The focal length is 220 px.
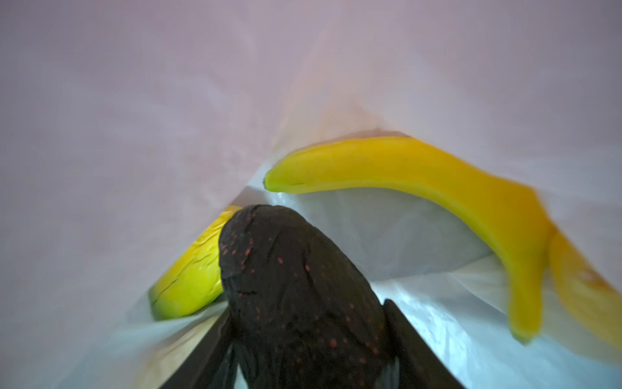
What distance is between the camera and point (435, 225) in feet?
0.435

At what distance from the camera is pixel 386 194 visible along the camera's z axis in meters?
0.145

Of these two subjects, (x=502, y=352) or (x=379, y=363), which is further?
(x=502, y=352)

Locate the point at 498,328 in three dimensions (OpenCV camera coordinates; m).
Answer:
(0.103, 0.070, 0.117)

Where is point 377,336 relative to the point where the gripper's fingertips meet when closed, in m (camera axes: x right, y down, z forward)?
(0.022, -0.009, -0.029)

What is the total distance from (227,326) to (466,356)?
134 mm

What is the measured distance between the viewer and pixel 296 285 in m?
0.070

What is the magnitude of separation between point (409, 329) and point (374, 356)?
13 mm

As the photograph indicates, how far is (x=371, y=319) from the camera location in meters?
0.068

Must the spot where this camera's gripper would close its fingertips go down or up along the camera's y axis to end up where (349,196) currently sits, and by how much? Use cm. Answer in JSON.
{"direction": "up", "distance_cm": 4.5}

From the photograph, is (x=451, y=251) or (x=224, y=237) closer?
(x=224, y=237)

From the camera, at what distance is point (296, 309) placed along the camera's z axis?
66mm

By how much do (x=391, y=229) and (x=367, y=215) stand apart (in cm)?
1.7

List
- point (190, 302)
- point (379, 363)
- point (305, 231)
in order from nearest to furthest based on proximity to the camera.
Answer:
1. point (379, 363)
2. point (305, 231)
3. point (190, 302)

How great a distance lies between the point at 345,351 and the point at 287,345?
0.054 feet

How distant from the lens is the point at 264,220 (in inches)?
3.41

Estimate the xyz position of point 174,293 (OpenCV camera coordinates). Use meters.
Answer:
(-0.093, 0.069, 0.153)

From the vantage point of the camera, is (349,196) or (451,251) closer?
(451,251)

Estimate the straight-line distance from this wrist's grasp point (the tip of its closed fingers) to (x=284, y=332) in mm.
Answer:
33

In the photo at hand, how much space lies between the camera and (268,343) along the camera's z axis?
6.4 cm

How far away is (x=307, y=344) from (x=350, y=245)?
0.095 meters

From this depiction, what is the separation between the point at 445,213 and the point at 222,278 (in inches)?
4.97

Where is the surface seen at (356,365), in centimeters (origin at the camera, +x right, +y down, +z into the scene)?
(1.3, 4.5, 6.0)

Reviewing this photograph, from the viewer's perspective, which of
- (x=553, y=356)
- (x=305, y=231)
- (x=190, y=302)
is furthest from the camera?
(x=190, y=302)

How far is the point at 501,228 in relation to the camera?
4.22 inches

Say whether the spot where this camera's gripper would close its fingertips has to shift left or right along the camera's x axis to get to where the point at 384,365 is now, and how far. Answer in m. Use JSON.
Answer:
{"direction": "right", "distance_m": 0.023}

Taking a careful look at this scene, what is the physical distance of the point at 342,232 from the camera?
155mm
